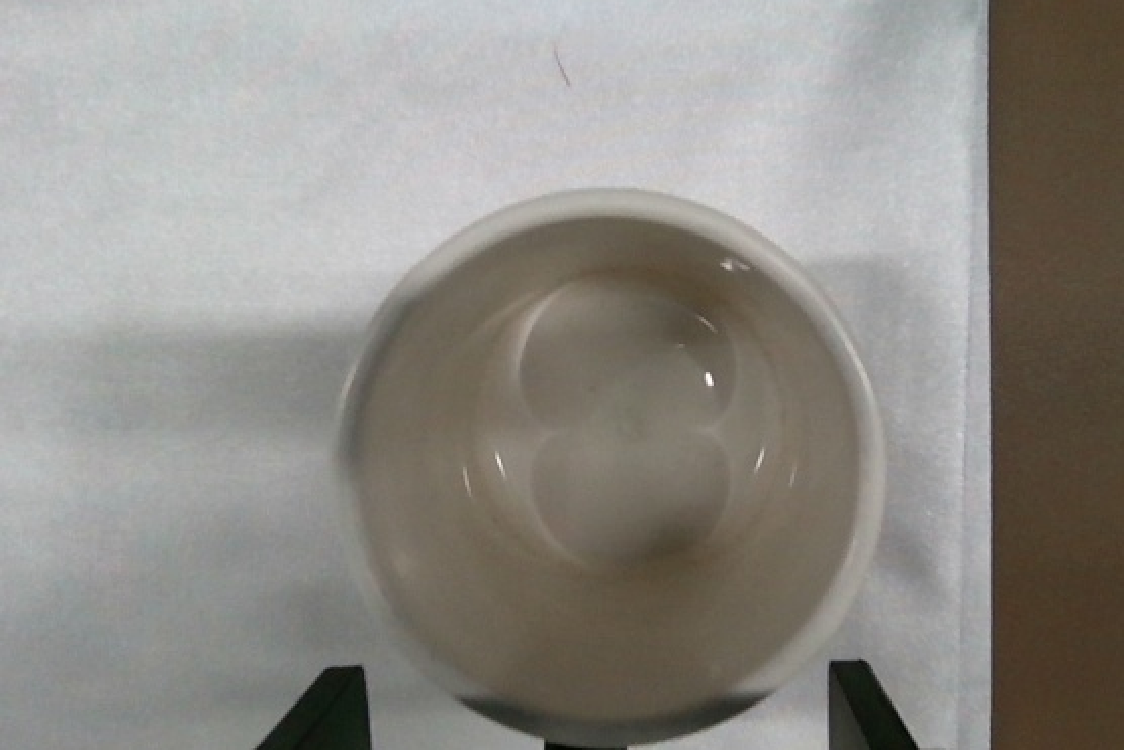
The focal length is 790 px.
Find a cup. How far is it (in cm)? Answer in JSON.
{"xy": [613, 457], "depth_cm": 21.7}
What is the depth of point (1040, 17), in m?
0.21
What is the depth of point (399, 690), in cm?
21.9
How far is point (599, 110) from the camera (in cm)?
21.3
